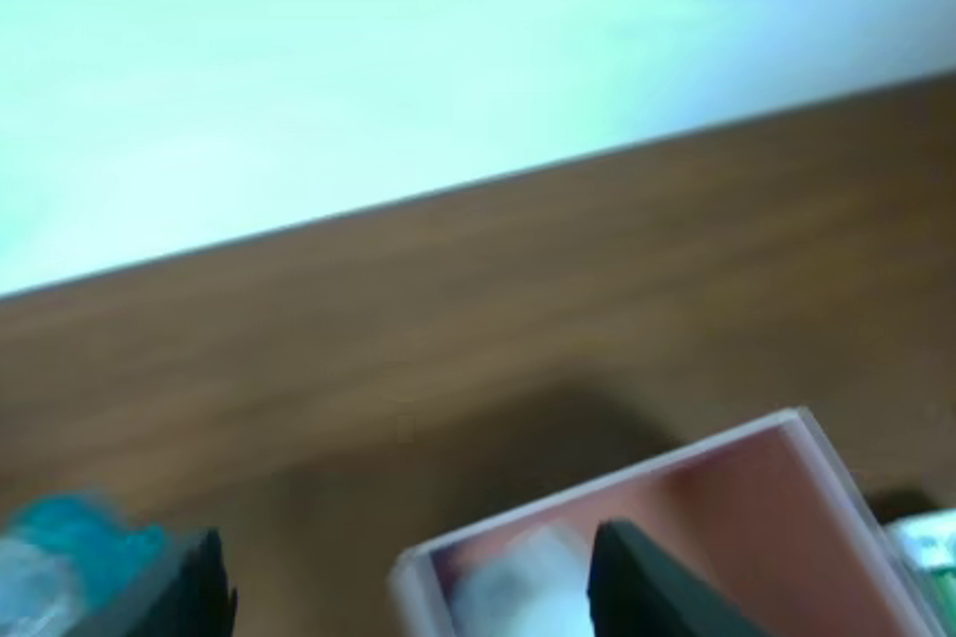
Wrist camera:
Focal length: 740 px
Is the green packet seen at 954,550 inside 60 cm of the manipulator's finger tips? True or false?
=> true
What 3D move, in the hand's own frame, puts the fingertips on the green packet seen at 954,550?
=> 27.9 cm to the right, 21.0 cm down and 21.2 cm forward
